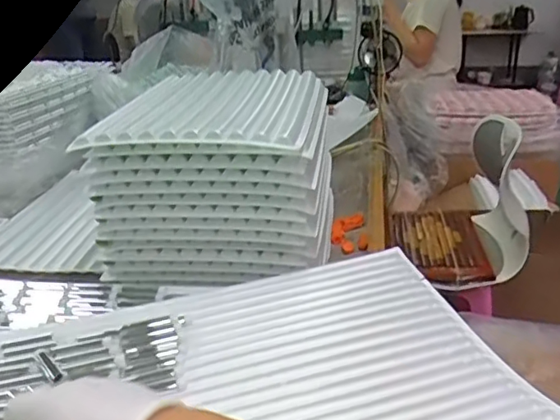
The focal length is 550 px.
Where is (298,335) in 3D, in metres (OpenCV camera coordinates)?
(0.020, 0.135, 0.592)

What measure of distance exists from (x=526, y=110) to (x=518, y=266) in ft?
3.240

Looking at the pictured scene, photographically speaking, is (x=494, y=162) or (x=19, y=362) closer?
(x=19, y=362)

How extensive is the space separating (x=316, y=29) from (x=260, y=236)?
137.8 centimetres

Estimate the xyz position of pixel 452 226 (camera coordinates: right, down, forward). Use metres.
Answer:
(0.464, 0.045, 1.477)

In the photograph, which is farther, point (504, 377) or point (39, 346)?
point (39, 346)

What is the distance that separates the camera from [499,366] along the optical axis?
1.678 feet

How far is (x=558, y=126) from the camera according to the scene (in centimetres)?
201.0

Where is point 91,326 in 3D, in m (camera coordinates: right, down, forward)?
(-0.215, 0.132, 0.626)

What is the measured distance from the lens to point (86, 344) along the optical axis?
0.581 metres

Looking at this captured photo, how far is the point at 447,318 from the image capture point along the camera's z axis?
588 millimetres

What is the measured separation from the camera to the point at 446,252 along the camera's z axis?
4.543ft

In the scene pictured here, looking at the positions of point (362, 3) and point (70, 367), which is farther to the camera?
point (362, 3)

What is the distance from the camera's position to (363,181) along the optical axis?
4.309ft

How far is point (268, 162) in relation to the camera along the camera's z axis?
70.6 centimetres

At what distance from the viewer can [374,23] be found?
1.655 metres

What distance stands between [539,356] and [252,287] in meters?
0.626

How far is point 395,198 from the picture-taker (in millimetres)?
2004

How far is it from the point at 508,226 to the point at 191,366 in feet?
3.153

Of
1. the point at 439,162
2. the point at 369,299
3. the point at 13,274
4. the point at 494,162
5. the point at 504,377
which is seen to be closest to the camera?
the point at 504,377

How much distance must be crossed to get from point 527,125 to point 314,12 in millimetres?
895

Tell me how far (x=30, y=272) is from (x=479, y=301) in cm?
97.3

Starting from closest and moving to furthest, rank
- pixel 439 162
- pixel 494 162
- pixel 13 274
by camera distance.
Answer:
1. pixel 13 274
2. pixel 494 162
3. pixel 439 162
